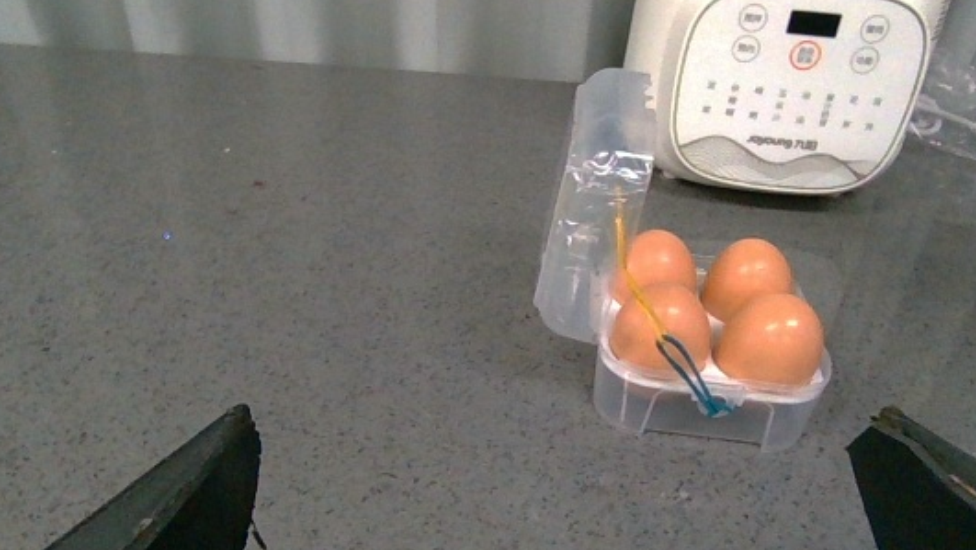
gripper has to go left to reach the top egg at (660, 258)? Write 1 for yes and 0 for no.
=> 0
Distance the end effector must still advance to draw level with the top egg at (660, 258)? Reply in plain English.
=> Moving straight along its axis, the tool tip reaches the level of the top egg at (660, 258) after 8.7 inches.
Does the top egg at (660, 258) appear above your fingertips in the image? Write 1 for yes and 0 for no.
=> 1.
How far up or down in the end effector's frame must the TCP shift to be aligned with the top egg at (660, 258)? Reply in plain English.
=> The up/down move of the end effector in its own frame that lines it up with the top egg at (660, 258) is 3.6 inches down.
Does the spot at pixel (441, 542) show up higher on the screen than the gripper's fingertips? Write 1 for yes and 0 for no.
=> 0.
